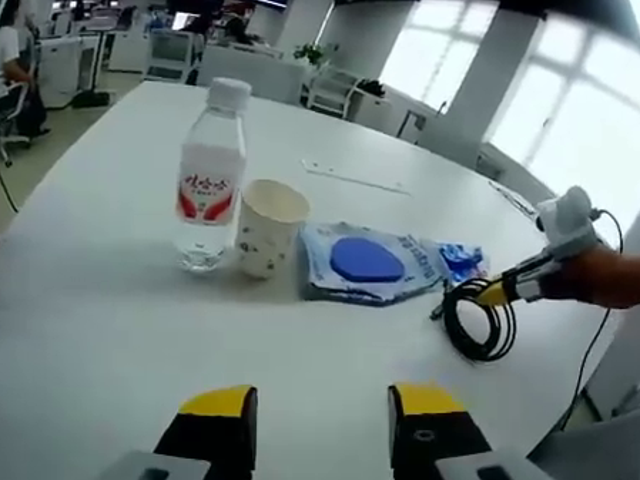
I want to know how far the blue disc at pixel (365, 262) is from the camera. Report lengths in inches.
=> 14.4
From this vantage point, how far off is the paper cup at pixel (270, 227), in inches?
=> 9.9
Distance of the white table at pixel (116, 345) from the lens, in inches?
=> 7.2
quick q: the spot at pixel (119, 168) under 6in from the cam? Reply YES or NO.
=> NO
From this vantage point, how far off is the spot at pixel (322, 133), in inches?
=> 33.3
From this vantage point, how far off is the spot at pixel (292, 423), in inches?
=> 7.5
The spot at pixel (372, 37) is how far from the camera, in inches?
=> 174.0
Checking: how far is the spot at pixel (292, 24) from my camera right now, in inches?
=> 181.1
